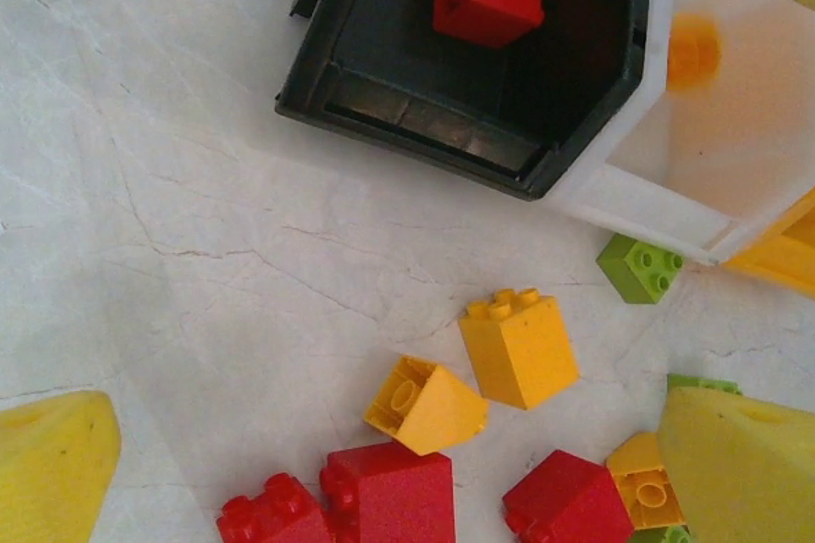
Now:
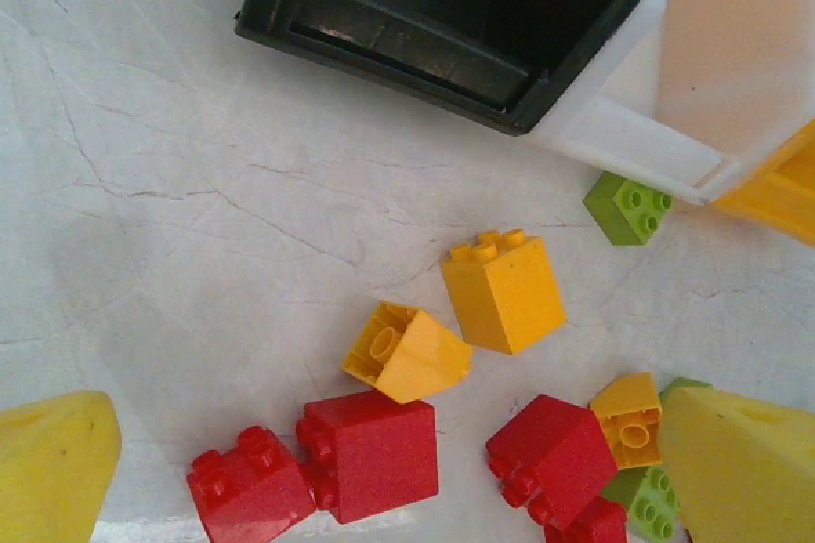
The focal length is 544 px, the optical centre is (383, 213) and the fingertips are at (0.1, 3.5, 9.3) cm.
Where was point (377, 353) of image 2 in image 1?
[398, 405]
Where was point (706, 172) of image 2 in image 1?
[714, 234]
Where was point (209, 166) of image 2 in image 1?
[247, 228]
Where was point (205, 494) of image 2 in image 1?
[235, 537]
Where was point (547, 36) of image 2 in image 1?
[557, 111]
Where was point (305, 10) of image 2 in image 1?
[338, 92]
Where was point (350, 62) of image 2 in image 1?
[376, 137]
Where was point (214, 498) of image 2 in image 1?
[243, 540]
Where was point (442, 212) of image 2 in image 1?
[460, 271]
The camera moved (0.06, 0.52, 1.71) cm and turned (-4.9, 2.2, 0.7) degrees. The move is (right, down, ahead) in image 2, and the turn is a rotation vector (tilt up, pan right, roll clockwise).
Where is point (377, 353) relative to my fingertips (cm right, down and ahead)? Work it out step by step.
Same point in image 1: (398, 405)
Lens distortion: small
Without the rotation = (398, 405) rotated by (4.9, -2.2, -0.7) degrees = (379, 354)
Shift in x = 379 - 377 = 2 px, too small to triangulate
Estimated depth ≈ 20.4 cm
Right of the camera = (x - centre x) * depth / focal length = (377 - 383) * 20.4 / 544 = -0.2 cm
Down from the camera = (y - centre y) * depth / focal length = (353 - 213) * 20.4 / 544 = 5.2 cm
Offset = (right, down, depth) - fingertips = (-0.2, 5.2, 20.4) - (0.1, 3.5, 9.3) = (-0.3, 1.7, 11.1) cm
Is that point where the fingertips would close? no
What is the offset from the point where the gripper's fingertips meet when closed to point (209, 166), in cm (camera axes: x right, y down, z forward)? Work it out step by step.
Same point in image 1: (247, 228)
Lens distortion: small
Without the rotation = (247, 228) rotated by (4.9, -2.2, -0.7) degrees = (224, 183)
Shift in y = 183 - 166 = 17 px
Pixels from centre = 183 - 213 = -30 px
Depth = (focal length * move down - pixels from centre * move ahead) / shift = (544 * 0.52 - (-30) * 1.71) / 17 = (282.88 - (-51.3)) / 17 = 334.18 / 17 = 19.7 cm
Right of the camera = (x - centre x) * depth / focal length = (209 - 383) * 19.7 / 544 = -6.3 cm
Down from the camera = (y - centre y) * depth / focal length = (166 - 213) * 19.7 / 544 = -1.7 cm
Offset = (right, down, depth) - fingertips = (-6.3, -1.7, 19.7) - (0.1, 3.5, 9.3) = (-6.4, -5.2, 10.4) cm
Is that point where the fingertips would close? no
